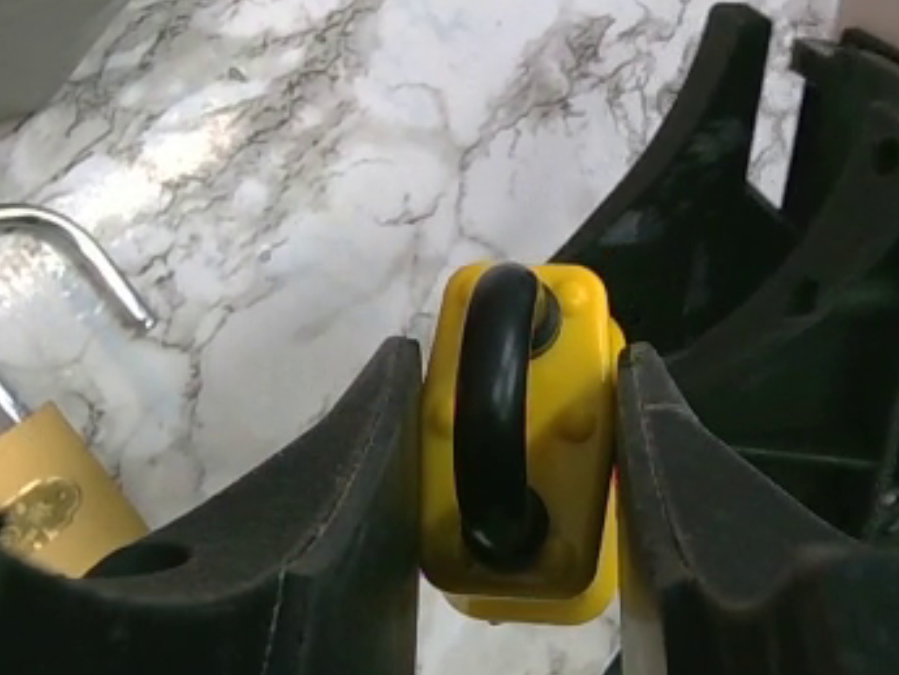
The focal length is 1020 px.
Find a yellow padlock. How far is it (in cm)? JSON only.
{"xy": [519, 381], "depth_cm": 12.0}
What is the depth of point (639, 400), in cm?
11.7
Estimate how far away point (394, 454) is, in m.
0.101
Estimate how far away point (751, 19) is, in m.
0.261
